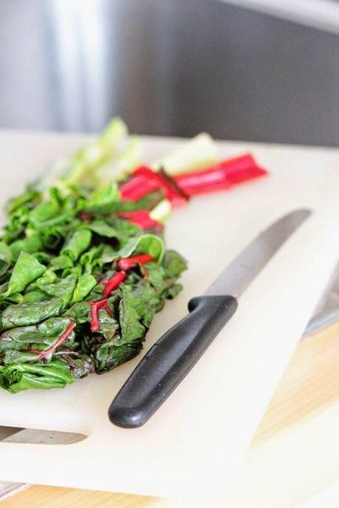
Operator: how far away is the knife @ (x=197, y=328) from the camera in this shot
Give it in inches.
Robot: About 26.5 in
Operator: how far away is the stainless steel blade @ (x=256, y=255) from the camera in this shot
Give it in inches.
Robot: About 30.5 in
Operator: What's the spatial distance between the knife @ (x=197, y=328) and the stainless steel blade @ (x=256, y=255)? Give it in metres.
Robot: About 0.117 m
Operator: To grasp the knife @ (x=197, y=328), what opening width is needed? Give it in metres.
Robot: About 0.021 m
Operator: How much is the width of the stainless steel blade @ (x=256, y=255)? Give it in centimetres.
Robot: About 1.7 cm
